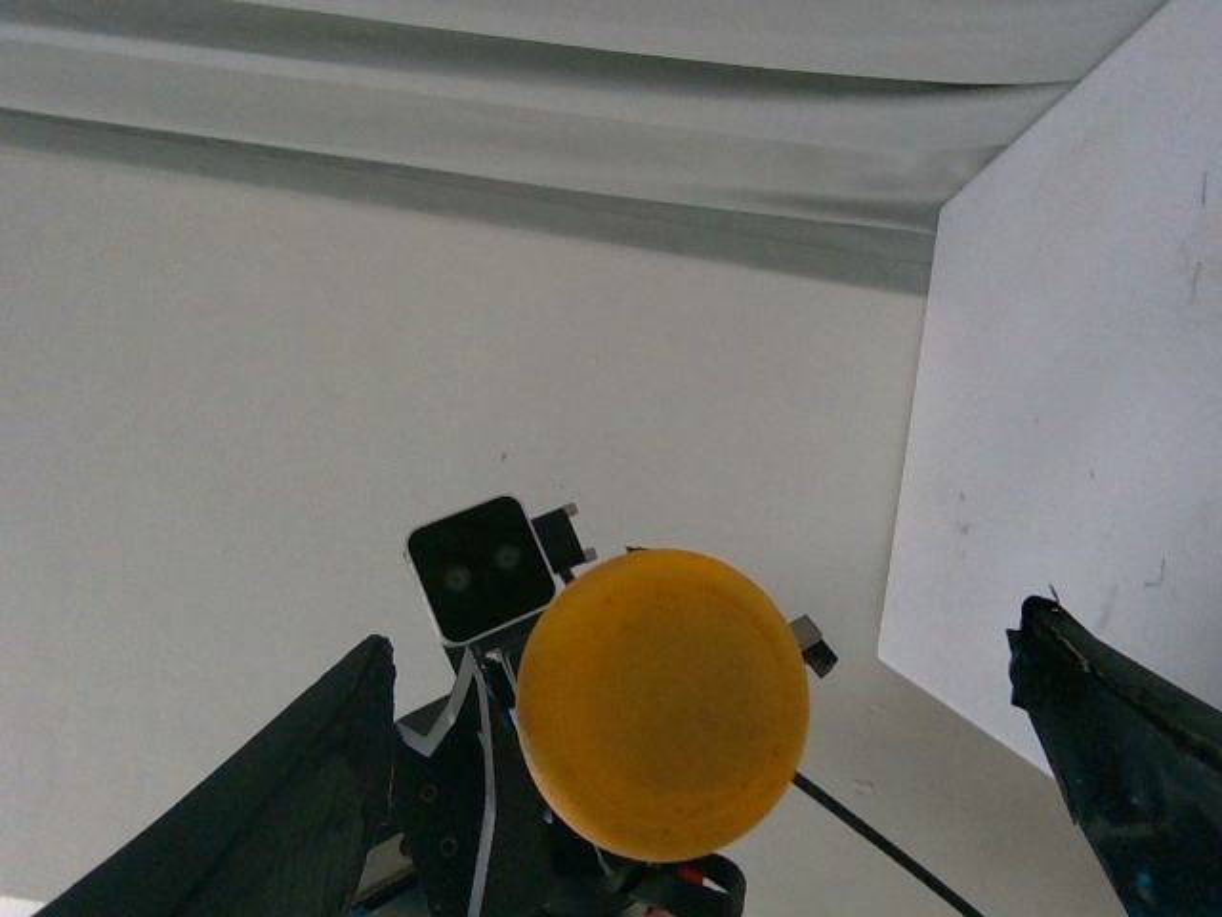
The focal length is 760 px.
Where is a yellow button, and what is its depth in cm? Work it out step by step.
Location: (663, 707)
Edges: (662, 551), (662, 860)
Span in pixels = 860 - 551 = 309 px
Real span: about 3.7 cm
Depth = focal length * real span / span in pixels = 760 * 3.7 / 309 = 9.1 cm
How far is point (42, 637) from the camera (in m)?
0.86
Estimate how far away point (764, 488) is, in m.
0.84
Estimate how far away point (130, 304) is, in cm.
83.7
